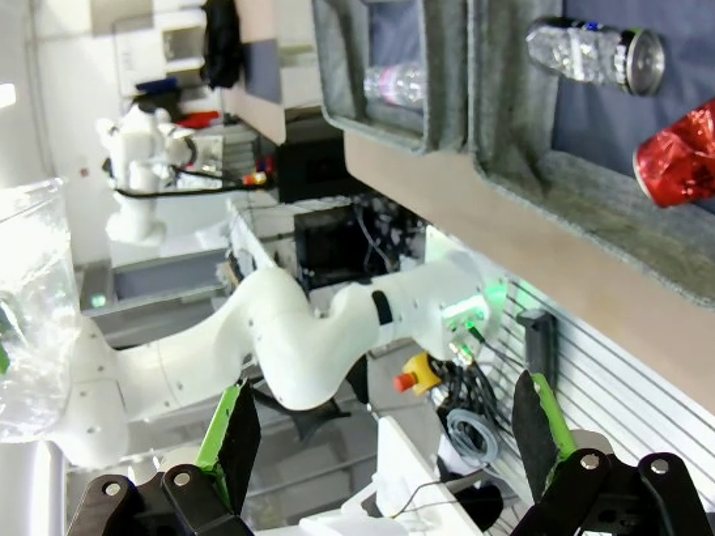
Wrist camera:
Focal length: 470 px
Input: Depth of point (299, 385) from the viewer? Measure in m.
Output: roughly 0.651 meters
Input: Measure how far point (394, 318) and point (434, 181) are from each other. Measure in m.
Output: roughly 0.234 meters
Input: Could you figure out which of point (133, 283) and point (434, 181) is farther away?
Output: point (133, 283)
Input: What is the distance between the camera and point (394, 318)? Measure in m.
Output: roughly 0.754 meters
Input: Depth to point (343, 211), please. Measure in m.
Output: roughly 3.009 meters
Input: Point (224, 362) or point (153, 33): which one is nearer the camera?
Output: point (224, 362)
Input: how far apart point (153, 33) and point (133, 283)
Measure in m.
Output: roughly 2.478 meters
